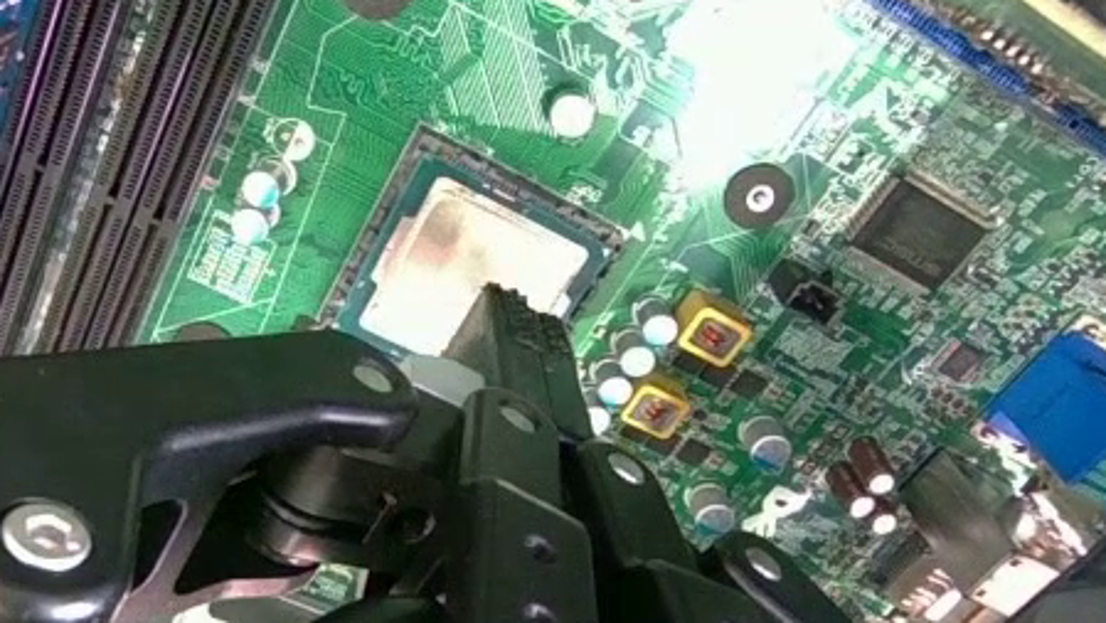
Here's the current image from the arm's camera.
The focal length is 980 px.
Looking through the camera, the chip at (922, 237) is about 17 centimetres away.
